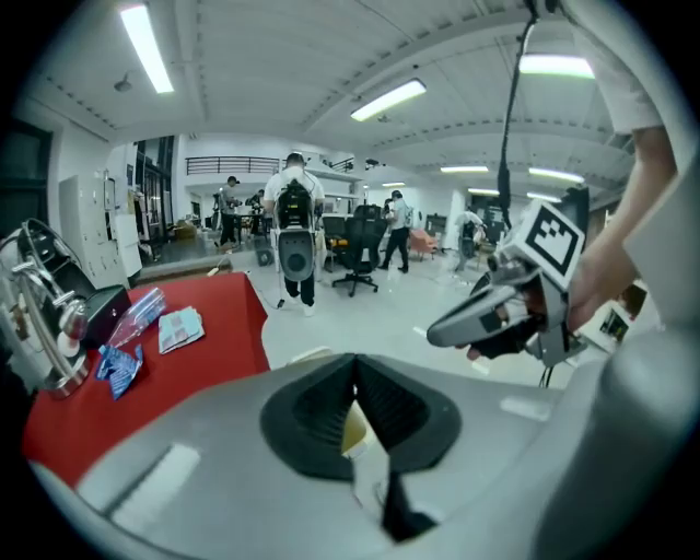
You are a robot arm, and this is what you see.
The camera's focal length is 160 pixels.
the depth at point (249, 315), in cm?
approx. 41 centimetres
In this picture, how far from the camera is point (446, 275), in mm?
approx. 3193 millimetres
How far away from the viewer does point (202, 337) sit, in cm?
approx. 28 centimetres
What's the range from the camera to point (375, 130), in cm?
approx. 296 centimetres
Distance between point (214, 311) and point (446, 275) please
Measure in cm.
approx. 371 centimetres
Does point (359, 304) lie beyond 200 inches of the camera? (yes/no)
no
